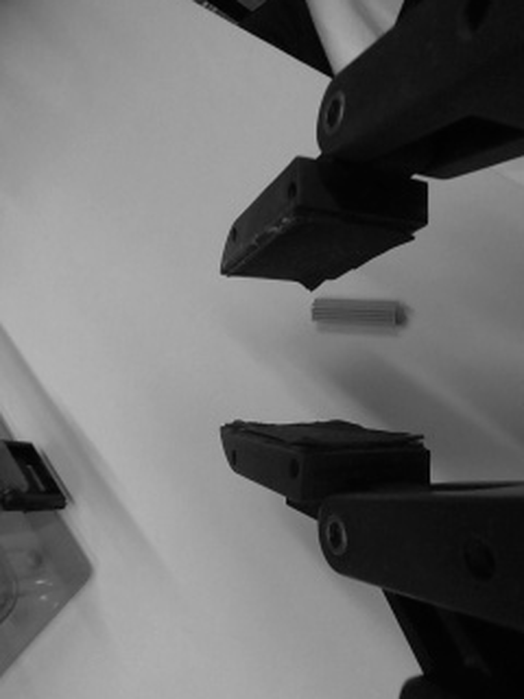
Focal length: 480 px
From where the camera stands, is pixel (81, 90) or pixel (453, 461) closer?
Pixel (453, 461).
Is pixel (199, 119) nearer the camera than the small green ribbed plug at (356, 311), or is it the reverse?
The small green ribbed plug at (356, 311).
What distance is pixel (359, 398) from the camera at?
0.131 metres.
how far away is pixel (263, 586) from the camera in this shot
0.129 metres.
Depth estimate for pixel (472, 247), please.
0.129 metres.
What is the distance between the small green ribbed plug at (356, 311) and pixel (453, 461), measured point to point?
0.048 metres.
